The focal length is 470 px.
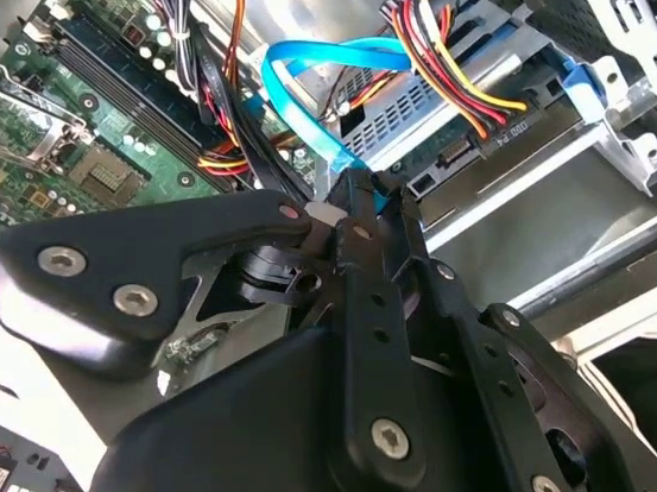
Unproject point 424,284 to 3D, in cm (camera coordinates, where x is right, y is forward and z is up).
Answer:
(2.4, 11.7, -1.0)

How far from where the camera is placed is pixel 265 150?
0.25m

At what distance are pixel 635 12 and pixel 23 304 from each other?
0.16 meters

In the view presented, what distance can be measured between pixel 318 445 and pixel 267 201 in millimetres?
59

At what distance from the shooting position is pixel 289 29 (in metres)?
0.29

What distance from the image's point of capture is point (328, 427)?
0.07 meters

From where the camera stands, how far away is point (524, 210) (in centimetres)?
25.3

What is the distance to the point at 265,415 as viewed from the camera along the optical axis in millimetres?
67

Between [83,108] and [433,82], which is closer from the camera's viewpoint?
[433,82]

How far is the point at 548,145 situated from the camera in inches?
6.61

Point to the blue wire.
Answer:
[303, 112]

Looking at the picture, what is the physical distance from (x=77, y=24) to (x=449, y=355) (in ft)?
0.86

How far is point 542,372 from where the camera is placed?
0.10 meters

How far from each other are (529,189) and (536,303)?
0.300 feet

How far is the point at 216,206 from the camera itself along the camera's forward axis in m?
0.10

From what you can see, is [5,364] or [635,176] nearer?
[5,364]

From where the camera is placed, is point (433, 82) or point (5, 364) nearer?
point (5, 364)

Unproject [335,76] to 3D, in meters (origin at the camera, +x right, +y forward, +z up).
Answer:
(0.005, 0.296, 0.107)
